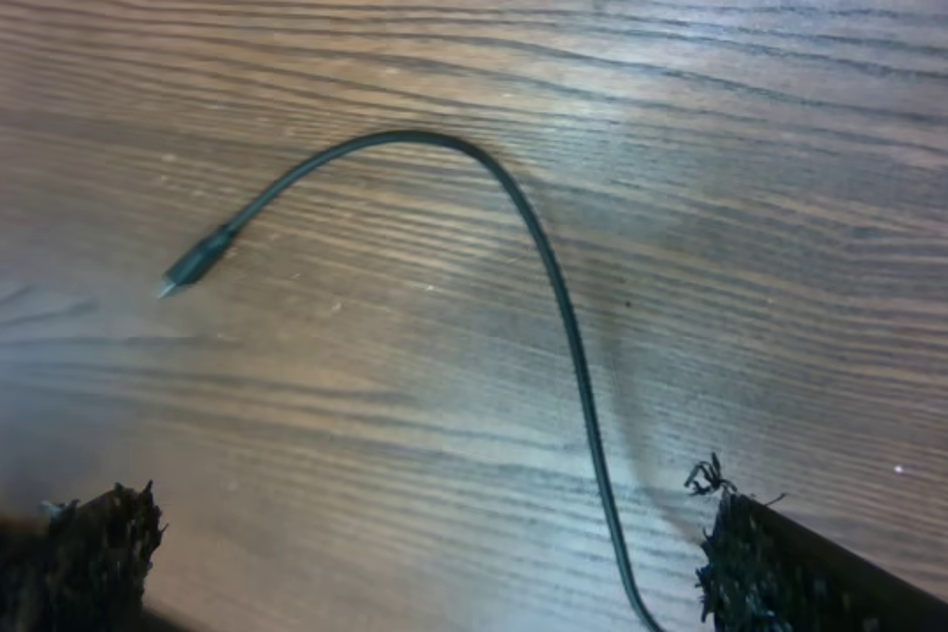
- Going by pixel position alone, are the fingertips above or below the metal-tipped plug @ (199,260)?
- below
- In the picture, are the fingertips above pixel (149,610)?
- yes
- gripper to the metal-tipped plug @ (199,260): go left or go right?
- left
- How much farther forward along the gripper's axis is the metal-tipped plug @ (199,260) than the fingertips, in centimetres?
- 16.2 centimetres
